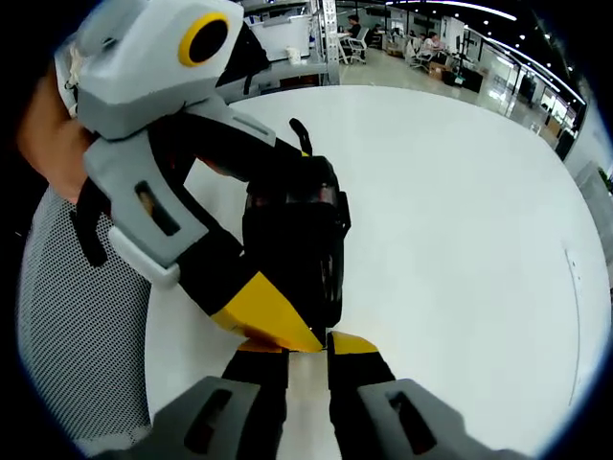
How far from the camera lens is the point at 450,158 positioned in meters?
0.21

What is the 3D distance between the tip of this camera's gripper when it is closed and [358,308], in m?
0.04

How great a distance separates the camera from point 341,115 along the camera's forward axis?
273 mm

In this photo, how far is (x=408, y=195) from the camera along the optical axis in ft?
0.60

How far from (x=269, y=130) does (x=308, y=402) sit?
19.4 cm

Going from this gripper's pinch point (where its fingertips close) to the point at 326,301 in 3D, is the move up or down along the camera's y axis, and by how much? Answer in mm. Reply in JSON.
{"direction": "up", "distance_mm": 31}

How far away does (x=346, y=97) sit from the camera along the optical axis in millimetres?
312

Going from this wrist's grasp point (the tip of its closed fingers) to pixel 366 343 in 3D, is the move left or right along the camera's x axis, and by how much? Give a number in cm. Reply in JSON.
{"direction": "right", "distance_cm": 2.4}

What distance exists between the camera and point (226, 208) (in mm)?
195

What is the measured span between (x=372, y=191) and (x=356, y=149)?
0.227 ft

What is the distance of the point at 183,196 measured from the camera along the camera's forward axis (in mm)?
66

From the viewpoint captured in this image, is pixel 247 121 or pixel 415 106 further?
pixel 415 106

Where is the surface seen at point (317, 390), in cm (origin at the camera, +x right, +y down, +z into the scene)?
(0.5, 10.5, 10.9)

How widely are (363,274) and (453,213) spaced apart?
0.12m

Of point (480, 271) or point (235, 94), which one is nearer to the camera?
point (480, 271)

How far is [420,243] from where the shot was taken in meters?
0.16

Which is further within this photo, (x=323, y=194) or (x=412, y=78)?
(x=412, y=78)

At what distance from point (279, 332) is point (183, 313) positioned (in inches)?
4.99

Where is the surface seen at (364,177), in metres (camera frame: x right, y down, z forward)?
(0.057, -0.061, 0.199)

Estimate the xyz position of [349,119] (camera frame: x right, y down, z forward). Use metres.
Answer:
(0.059, -0.178, 0.264)

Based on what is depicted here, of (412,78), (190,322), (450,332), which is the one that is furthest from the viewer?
(412,78)

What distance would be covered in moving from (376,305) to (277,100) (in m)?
0.39

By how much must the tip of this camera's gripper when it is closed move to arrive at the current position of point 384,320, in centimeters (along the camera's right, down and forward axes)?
(5.0, -0.2, 0.4)

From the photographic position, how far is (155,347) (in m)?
0.12

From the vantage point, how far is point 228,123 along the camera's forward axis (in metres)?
0.10

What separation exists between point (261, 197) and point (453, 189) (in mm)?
212

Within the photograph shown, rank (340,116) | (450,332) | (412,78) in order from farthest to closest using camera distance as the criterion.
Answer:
(412,78) > (340,116) > (450,332)
